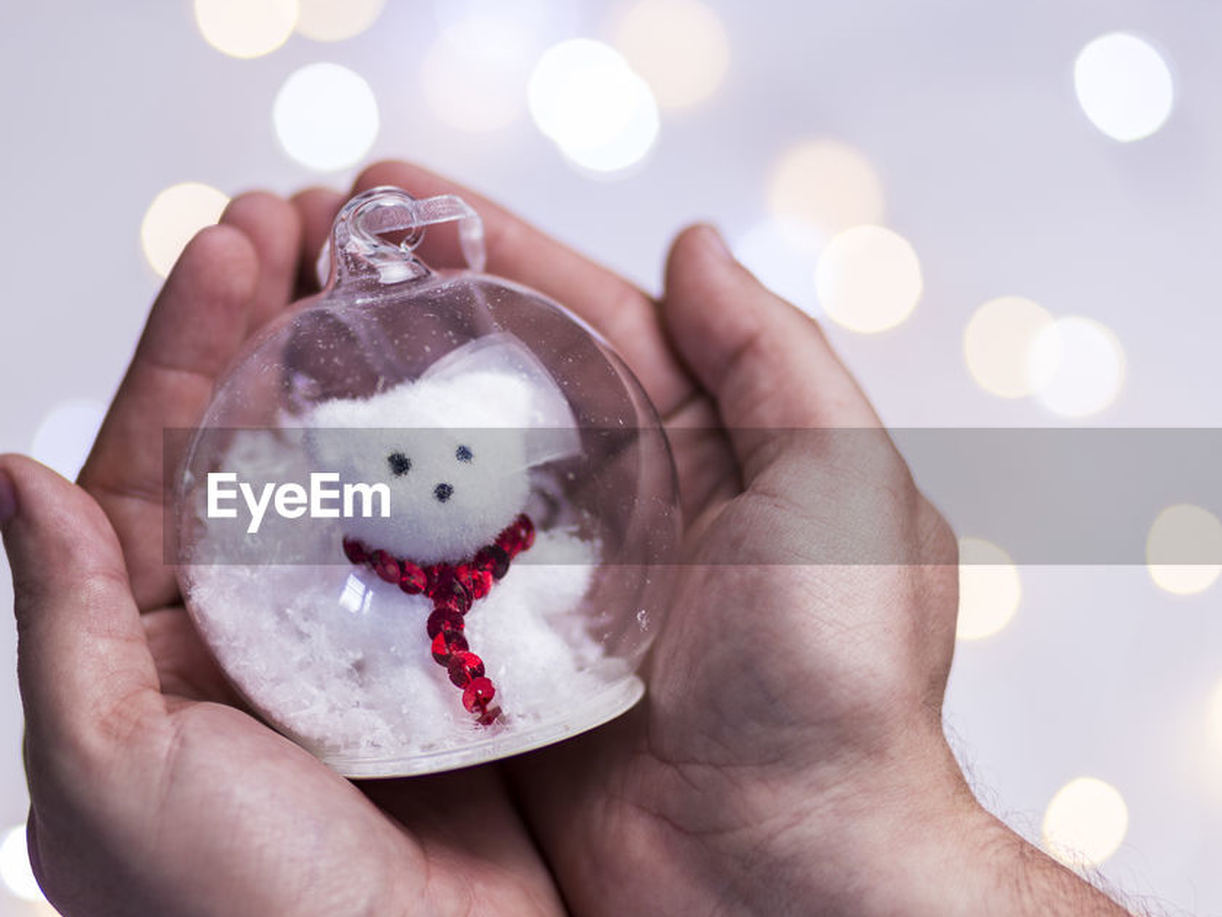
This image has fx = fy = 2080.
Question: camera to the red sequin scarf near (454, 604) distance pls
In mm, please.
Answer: about 335 millimeters

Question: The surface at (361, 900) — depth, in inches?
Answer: about 13.0 inches

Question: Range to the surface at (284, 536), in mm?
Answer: about 342 millimeters

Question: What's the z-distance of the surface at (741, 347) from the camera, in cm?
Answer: about 40.6 centimeters

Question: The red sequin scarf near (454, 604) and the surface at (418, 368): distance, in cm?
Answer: about 4.0 centimeters

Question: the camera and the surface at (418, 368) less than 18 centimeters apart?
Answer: no

